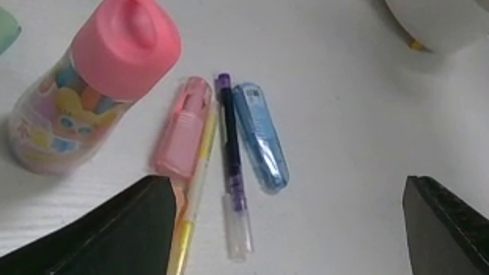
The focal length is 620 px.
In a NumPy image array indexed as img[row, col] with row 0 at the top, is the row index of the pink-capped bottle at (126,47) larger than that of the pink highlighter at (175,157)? No
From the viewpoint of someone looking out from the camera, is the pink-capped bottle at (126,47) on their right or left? Left
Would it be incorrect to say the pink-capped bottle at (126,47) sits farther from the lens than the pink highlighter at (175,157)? Yes
